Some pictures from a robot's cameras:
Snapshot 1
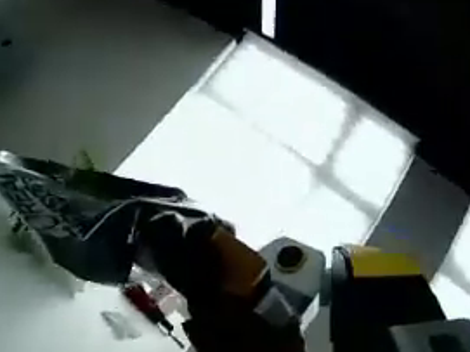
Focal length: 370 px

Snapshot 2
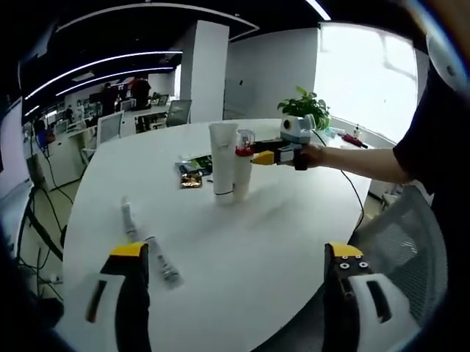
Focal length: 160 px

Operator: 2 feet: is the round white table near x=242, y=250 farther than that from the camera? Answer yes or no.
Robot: No
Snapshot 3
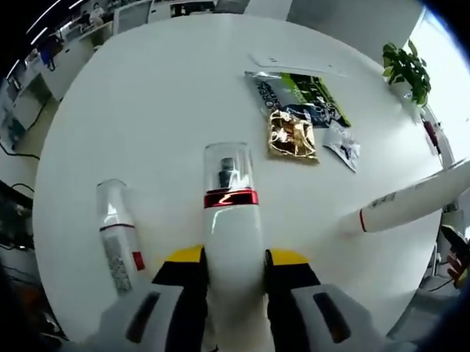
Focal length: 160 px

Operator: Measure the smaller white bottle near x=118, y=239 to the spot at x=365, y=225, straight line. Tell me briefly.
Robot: approx 0.7 feet
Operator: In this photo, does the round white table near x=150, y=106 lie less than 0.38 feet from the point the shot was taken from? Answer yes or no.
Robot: No
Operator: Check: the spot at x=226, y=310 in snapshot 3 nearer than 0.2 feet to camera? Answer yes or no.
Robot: No
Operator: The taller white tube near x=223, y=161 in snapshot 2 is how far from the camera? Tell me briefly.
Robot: Somewhere near 1.0 feet.
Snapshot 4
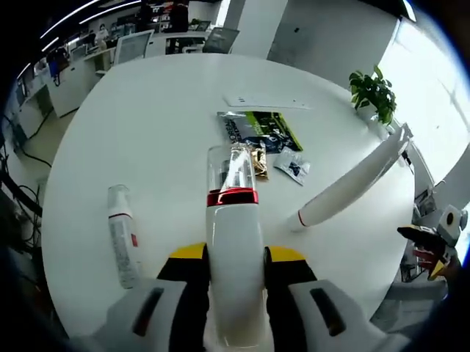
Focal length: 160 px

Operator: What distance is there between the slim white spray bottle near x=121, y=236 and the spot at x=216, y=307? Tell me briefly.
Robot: I get 0.4 feet.
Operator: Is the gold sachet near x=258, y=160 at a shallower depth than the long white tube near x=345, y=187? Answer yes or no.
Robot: No
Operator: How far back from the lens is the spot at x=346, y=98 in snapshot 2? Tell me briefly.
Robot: It's about 5.7 feet away.
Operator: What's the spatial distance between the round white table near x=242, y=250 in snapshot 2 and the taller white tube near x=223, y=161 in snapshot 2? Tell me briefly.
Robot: Best guess: 0.6 feet.
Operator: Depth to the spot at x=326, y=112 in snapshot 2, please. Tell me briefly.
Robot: That's 3.4 feet.
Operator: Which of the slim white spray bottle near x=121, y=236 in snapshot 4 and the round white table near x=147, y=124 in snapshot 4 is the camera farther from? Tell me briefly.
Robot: The round white table is the more distant one.
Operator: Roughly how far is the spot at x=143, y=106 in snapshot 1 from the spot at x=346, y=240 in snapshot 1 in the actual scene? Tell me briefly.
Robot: Estimated: 6.1 feet.
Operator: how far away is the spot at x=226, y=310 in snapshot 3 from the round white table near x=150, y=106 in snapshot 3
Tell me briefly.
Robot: The distance is about 0.7 feet.
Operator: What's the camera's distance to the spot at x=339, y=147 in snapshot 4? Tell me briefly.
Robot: Around 1.2 feet.
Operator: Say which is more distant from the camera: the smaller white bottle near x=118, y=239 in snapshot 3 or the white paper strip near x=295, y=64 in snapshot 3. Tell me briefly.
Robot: Farther: the white paper strip
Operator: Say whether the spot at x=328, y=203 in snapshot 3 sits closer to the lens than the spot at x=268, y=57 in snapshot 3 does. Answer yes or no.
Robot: Yes
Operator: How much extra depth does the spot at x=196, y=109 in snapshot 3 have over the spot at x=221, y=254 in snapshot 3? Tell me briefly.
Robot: That's about 0.3 feet.
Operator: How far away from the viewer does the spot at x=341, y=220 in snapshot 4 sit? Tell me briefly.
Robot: It's roughly 0.7 feet from the lens.
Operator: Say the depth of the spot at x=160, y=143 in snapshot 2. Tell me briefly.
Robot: Close to 2.3 feet.
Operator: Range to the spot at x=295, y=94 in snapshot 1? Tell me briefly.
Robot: Maybe 9.3 feet.
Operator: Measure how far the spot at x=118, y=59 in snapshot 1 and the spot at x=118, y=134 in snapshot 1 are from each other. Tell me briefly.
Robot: roughly 2.3 feet
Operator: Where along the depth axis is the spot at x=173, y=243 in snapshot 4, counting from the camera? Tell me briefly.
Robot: I'd estimate 0.5 feet.
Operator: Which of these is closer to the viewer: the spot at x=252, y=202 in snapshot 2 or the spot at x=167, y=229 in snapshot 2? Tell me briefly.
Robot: the spot at x=167, y=229 in snapshot 2
